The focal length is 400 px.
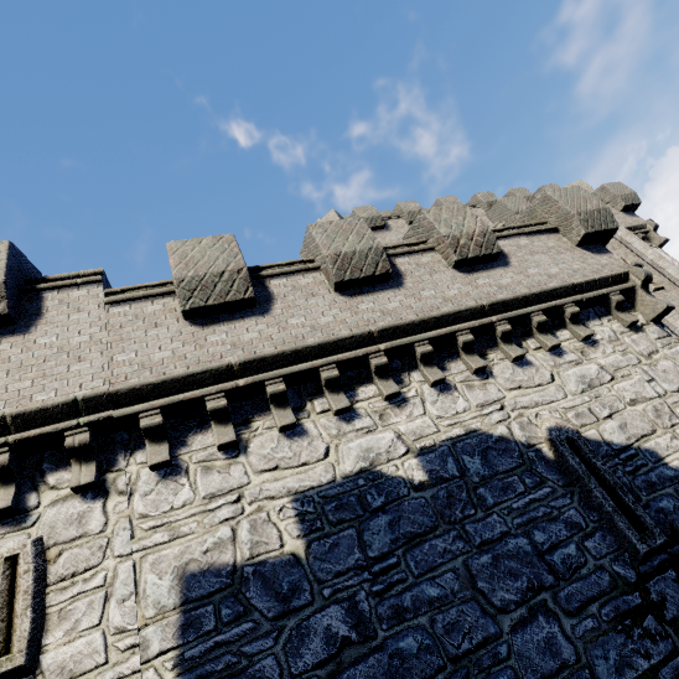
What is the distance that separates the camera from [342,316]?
26.1 ft

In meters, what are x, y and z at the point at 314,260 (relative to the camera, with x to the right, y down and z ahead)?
(-0.57, -1.78, 9.13)

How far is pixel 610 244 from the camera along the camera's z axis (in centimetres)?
1945

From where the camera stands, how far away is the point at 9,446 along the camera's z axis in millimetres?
5745

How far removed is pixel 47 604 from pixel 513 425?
291 inches

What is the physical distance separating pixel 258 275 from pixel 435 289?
3.86 metres

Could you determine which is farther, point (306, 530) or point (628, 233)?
point (628, 233)

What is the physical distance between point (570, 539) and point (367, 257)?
20.7 feet

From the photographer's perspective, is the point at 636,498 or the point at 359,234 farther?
the point at 359,234

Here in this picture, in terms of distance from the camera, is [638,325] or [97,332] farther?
[638,325]

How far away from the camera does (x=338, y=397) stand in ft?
23.3

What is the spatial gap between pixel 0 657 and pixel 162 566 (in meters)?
1.74

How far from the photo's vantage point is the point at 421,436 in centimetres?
688

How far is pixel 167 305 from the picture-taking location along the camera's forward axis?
7723 millimetres

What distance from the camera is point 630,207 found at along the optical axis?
20.9 m

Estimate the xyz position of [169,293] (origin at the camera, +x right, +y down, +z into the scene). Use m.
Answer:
(-3.32, -0.90, 7.89)

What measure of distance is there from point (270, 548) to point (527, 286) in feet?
25.3

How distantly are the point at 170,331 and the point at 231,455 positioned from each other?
8.47 ft

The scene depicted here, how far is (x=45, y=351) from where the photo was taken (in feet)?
22.1

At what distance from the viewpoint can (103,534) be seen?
5.41 meters

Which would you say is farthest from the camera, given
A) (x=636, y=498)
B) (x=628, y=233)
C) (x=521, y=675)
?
(x=628, y=233)

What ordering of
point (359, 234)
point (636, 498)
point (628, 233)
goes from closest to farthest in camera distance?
1. point (636, 498)
2. point (359, 234)
3. point (628, 233)

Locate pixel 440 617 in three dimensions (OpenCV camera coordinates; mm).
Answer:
(1350, 3710, 5097)
